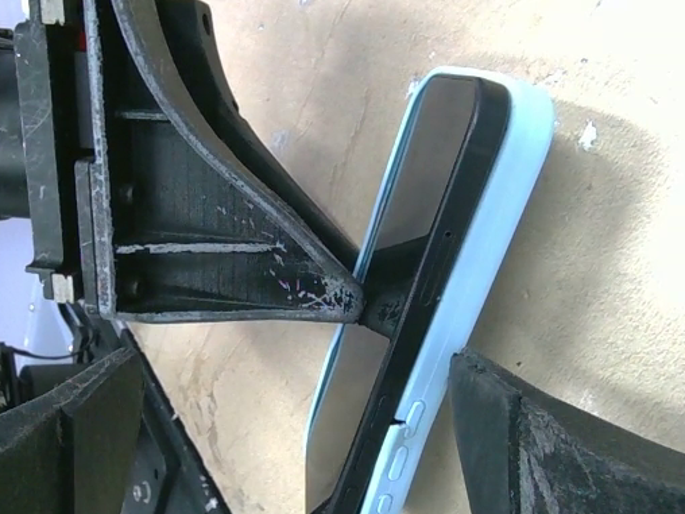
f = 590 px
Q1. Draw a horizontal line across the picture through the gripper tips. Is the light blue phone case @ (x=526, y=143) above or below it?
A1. above

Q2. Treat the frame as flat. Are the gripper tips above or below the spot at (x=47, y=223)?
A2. below

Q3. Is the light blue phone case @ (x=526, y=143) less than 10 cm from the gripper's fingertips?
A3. yes

